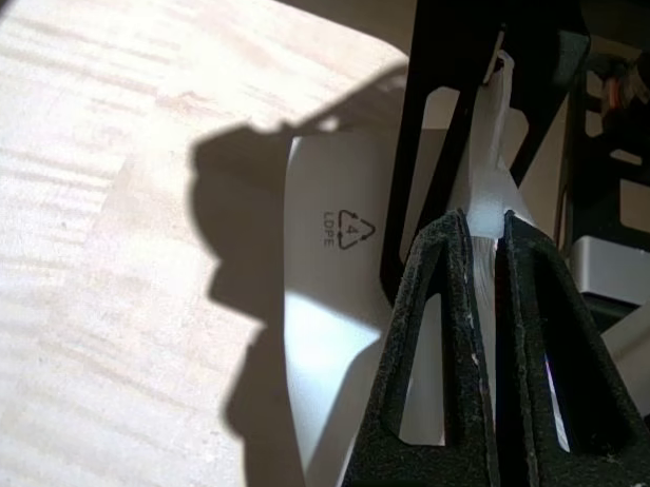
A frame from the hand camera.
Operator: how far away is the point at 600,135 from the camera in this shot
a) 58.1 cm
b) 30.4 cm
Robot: a
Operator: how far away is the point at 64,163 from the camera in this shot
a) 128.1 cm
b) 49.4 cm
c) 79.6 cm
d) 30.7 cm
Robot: d
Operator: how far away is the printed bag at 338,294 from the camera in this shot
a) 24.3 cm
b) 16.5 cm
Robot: b
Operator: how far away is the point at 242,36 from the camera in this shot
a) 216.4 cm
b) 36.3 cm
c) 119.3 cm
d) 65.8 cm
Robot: b
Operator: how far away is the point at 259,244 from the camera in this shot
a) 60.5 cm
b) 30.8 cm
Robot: b
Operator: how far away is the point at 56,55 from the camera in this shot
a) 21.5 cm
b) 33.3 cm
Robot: b
